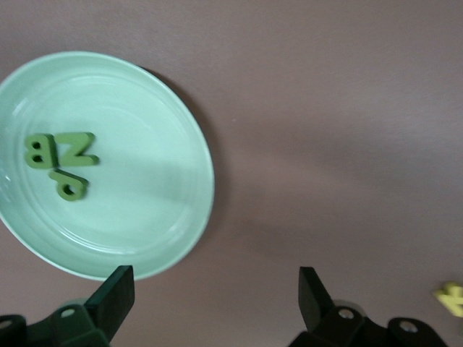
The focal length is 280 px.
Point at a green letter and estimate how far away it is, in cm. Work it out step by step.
Location: (79, 141)
Opposite edges: (75, 133), (77, 165)
Apparent span = sqrt((77 - 75)^2 + (165 - 133)^2) = 32 px
Physical span ≈ 2.8 cm
Depth = focal length * physical span / apparent span = 280 * 2.8 / 32 = 24.5 cm
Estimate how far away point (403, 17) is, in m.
0.214
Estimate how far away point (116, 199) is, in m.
0.263
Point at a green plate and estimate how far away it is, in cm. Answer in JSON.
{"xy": [140, 216], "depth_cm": 26.6}
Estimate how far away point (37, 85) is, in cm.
22.7
